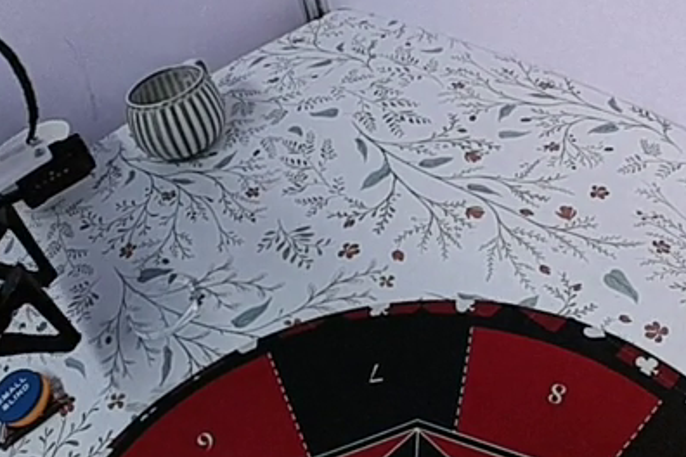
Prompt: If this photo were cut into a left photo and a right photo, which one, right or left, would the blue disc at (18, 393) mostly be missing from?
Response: Right.

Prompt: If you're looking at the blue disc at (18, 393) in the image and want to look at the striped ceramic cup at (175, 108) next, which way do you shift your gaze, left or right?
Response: Right.

